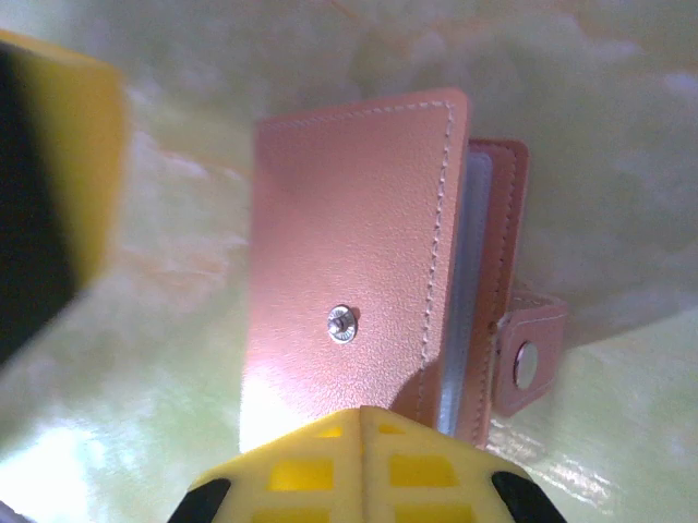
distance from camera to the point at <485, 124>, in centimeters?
11.9

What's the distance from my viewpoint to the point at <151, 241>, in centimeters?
16.2

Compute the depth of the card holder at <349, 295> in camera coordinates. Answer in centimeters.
10.2

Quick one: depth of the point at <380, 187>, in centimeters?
9.7

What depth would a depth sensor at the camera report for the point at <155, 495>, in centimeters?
17.7

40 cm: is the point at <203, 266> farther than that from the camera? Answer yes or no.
no

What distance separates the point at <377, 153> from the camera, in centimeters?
9.7

